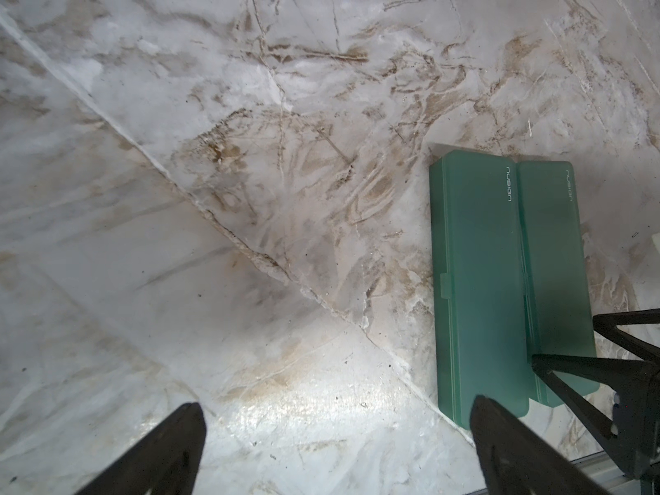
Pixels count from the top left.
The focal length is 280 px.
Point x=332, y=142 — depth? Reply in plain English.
Seen from the camera, point x=332, y=142 lies at a depth of 20.8 cm.
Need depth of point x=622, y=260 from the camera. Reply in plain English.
Relative to the camera, point x=622, y=260 sits at a depth of 30.1 cm.
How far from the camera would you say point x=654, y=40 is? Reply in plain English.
The camera is separated from point x=654, y=40 by 35.3 cm.
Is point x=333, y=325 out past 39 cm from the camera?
No.
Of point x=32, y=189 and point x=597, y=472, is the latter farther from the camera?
Yes.
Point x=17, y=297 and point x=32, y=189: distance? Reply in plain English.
Taking depth into account, point x=17, y=297 and point x=32, y=189 are 5.4 cm apart.
